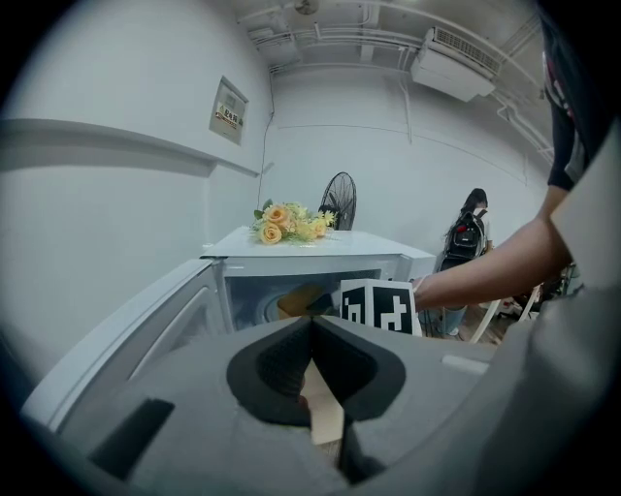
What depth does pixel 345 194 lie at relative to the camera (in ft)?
4.762

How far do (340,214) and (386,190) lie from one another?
2.322 feet

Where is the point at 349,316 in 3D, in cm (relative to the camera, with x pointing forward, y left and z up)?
(15.0, -4.3, -7.8)

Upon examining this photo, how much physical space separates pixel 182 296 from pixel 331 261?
195 mm

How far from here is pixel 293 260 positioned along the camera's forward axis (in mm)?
211

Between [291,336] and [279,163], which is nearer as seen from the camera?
[291,336]

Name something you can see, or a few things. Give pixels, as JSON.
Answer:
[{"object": "container", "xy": [296, 303]}]

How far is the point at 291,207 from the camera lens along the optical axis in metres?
0.304

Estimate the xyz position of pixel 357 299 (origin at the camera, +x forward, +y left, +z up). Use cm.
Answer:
(14.5, -4.9, -5.7)

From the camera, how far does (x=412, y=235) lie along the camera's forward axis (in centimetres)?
157.5

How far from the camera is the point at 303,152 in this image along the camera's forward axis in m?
1.593

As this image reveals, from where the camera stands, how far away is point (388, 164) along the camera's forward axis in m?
1.470

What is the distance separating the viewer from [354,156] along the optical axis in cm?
151.7

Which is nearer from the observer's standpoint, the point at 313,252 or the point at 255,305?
the point at 313,252

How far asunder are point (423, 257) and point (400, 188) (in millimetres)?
1648

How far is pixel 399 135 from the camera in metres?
1.368

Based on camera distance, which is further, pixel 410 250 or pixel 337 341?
pixel 410 250

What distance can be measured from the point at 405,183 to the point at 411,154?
395 millimetres
